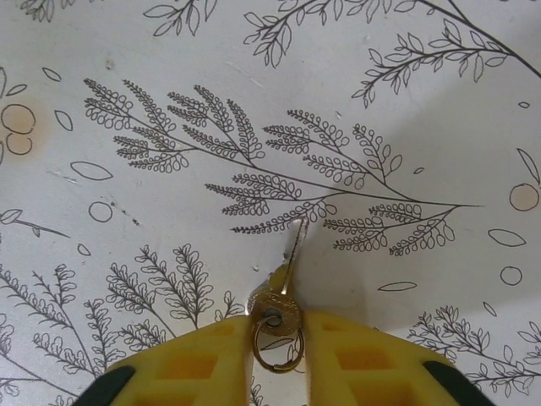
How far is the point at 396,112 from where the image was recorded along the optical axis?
3.51 inches

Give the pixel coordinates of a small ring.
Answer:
(277, 353)

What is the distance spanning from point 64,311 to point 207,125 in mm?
65

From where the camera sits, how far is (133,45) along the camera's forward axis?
86 millimetres

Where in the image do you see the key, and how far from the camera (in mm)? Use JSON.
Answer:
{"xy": [283, 287], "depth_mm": 90}

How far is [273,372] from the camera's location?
9.4 centimetres

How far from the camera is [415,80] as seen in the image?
8.9 cm

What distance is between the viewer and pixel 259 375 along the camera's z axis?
94 millimetres

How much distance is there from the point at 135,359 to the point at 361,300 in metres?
0.06

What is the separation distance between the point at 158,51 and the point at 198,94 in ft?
0.05

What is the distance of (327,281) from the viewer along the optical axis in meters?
0.09

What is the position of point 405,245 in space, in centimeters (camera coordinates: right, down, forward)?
(3.7, 1.2, 9.2)

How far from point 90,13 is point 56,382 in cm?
10.1

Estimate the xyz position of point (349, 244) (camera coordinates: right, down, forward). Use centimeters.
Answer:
(2.1, 1.1, 9.2)

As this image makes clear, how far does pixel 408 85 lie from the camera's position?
0.09m

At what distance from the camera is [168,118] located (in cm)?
8.8
